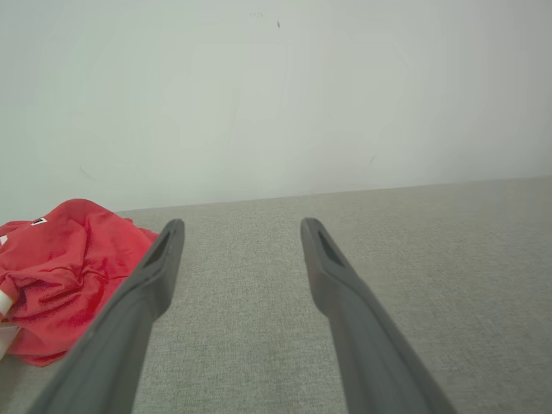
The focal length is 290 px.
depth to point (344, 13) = 51 centimetres
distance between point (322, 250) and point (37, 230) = 26 centimetres
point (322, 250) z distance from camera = 10 centimetres
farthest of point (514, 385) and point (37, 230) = Point (37, 230)
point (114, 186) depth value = 57 centimetres
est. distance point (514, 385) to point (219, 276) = 23 centimetres
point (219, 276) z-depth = 27 centimetres
